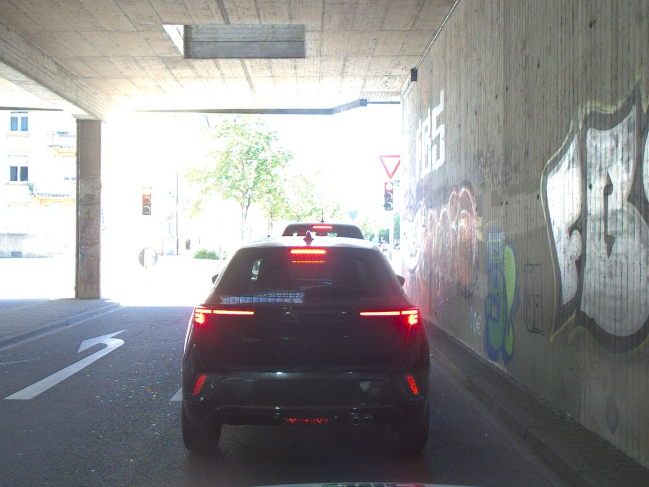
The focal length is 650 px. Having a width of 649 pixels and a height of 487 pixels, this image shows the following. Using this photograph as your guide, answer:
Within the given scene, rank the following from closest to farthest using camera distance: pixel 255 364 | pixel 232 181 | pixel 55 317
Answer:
pixel 255 364 → pixel 55 317 → pixel 232 181

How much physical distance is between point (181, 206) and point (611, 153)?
58.7 metres

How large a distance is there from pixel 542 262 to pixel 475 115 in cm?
310

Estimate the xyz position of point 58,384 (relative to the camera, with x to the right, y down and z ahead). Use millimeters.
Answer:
(-2793, 1407, 6938)

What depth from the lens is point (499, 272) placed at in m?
7.68

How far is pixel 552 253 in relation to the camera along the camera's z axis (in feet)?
19.7

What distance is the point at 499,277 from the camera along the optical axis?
7.72 m

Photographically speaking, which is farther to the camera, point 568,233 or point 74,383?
point 74,383

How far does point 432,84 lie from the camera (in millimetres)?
11950

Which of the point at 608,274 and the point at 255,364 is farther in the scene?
the point at 608,274

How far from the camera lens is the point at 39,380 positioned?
7164 millimetres

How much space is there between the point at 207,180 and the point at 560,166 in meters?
51.5

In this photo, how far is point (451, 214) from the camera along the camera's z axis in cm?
1040

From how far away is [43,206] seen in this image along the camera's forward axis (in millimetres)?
47370

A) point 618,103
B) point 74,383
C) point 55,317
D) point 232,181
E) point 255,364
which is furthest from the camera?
point 232,181

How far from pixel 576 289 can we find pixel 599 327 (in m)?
0.47

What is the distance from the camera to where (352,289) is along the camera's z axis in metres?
4.42

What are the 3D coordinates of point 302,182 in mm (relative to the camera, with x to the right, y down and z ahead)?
(-2277, -5932, 67091)

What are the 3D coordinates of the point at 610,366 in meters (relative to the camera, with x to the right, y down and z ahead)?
(2.12, 0.87, 4.82)

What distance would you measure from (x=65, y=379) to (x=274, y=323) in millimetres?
3886

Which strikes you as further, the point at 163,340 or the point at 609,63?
the point at 163,340

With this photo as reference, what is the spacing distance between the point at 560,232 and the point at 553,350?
3.43 ft

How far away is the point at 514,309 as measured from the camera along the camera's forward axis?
7.14 meters
